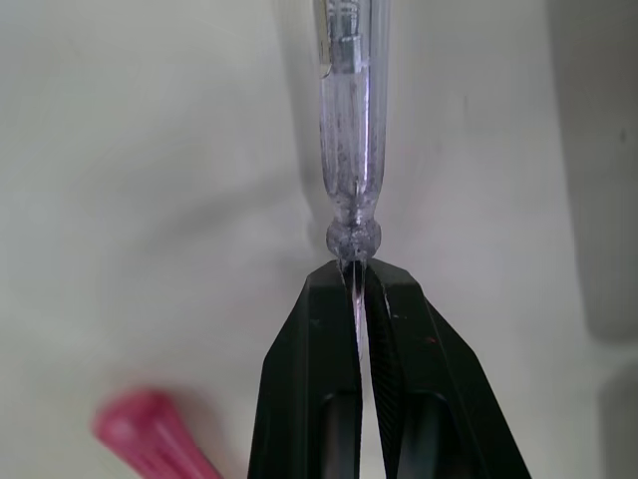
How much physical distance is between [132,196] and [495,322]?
0.328 feet

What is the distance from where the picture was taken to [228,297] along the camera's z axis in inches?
4.10

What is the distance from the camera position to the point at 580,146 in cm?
8.4

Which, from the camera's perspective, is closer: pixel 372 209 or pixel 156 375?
pixel 372 209

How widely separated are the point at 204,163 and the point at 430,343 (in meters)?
0.060

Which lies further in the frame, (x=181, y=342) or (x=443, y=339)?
(x=181, y=342)

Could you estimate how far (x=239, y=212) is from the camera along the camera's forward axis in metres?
0.093

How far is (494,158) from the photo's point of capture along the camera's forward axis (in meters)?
0.087

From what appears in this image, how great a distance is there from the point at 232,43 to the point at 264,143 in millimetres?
20

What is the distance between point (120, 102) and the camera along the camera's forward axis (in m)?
0.081

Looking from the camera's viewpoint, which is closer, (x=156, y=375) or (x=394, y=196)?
(x=394, y=196)

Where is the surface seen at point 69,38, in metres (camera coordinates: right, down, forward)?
(-0.049, -0.039, 0.075)

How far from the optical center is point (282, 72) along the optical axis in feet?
0.257

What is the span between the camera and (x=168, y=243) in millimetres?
97

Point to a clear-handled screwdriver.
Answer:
[351, 129]

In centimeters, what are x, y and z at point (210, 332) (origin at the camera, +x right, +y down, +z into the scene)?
(-3.0, 2.5, 10.9)

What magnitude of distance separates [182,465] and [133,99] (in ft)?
0.350

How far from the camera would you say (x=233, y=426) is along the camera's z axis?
12.7 cm
